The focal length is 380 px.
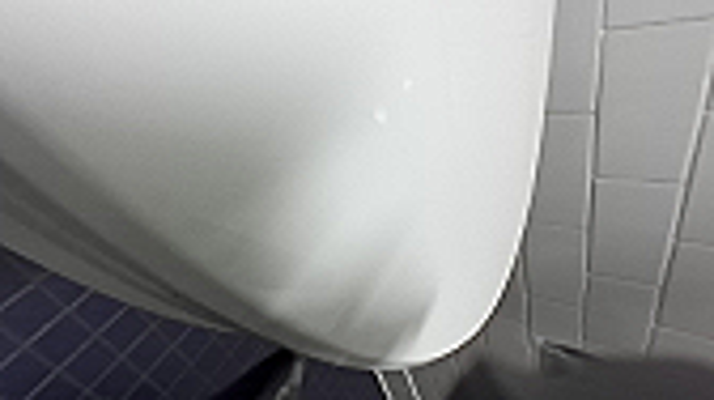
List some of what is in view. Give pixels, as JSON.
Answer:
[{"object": "toilet", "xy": [269, 159]}]

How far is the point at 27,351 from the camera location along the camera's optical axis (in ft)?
1.41

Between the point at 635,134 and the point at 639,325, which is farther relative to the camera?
the point at 639,325

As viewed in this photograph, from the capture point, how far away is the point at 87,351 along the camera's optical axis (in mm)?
479

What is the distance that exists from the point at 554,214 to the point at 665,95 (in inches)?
6.86

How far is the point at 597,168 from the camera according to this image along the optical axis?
1.348ft

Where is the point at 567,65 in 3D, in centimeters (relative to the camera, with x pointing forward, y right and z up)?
(36.4, 20.8, 13.9)

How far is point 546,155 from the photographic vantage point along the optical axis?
43.3 centimetres

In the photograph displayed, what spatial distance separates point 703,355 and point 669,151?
311mm

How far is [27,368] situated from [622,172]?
0.69m

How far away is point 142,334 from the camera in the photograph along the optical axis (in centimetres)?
53.3

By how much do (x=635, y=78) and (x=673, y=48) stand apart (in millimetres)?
33

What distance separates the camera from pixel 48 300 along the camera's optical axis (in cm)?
44.2

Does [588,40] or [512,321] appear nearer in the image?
[588,40]

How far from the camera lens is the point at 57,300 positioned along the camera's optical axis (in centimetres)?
44.9

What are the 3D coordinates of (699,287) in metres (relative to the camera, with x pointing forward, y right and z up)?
(0.434, 0.400, -0.088)

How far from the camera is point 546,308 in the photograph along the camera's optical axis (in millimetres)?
580

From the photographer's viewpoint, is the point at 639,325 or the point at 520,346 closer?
the point at 639,325
